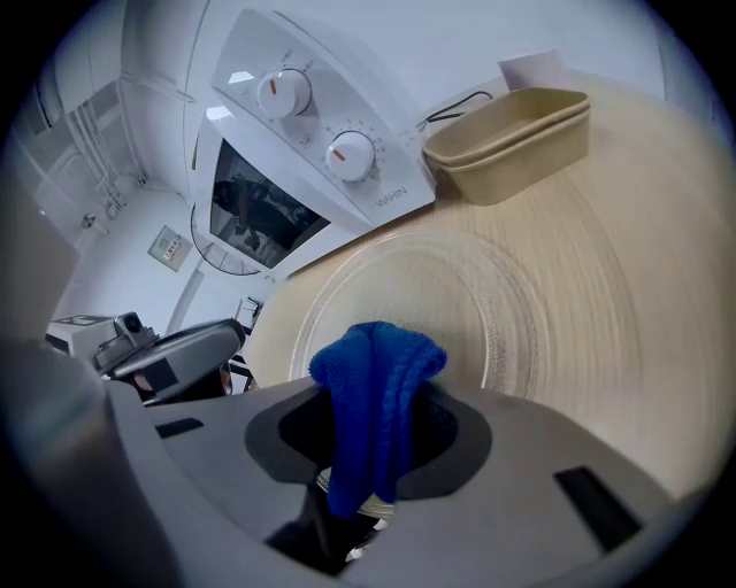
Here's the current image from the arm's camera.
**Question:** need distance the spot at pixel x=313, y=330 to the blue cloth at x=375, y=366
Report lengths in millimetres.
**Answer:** 156 millimetres

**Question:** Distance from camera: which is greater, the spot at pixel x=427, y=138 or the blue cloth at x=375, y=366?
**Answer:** the spot at pixel x=427, y=138

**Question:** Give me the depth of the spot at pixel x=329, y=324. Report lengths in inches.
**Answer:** 8 inches

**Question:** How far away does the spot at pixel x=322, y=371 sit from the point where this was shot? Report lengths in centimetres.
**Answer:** 8 centimetres

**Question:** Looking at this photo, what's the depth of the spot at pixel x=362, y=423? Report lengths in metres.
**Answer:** 0.07 metres

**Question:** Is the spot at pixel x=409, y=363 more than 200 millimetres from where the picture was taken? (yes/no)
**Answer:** no

